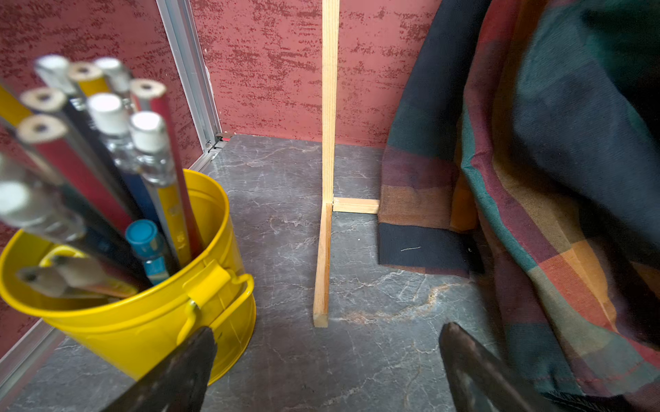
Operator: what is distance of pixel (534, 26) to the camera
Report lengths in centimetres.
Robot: Approximately 15.7 centimetres.
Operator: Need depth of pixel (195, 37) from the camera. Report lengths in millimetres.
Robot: Pixel (195, 37) sits about 366 millimetres away.
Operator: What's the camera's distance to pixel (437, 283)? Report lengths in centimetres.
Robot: Pixel (437, 283) sits about 23.3 centimetres away.
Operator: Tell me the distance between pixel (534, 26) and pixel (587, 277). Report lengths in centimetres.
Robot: ~17.4 centimetres
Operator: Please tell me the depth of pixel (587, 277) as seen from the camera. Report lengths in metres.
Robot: The camera is 0.172 metres from pixel (587, 277).
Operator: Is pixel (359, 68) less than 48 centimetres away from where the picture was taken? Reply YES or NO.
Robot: YES
